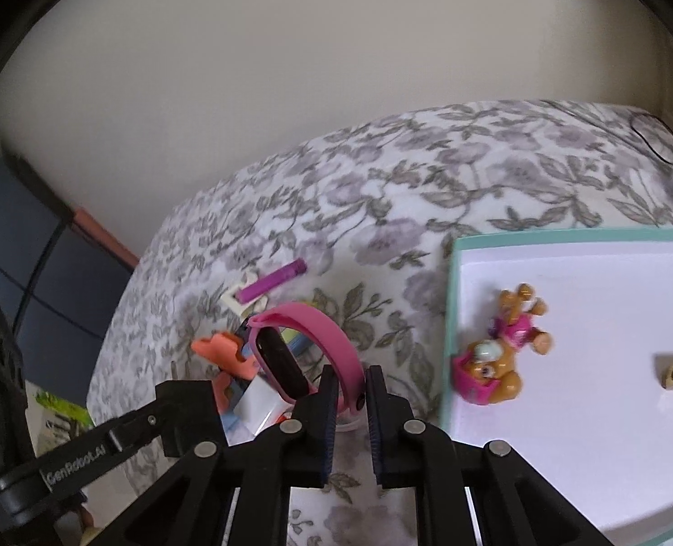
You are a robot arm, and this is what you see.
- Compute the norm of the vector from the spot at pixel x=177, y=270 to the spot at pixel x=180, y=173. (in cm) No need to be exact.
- about 41 cm
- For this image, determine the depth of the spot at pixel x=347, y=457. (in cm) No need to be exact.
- about 17 cm
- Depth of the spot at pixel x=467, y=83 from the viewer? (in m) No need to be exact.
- about 0.35 m
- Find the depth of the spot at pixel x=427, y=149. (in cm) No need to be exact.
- about 33 cm
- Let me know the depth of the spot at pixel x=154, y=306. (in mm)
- about 469 mm
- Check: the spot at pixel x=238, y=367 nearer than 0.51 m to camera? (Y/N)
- Y
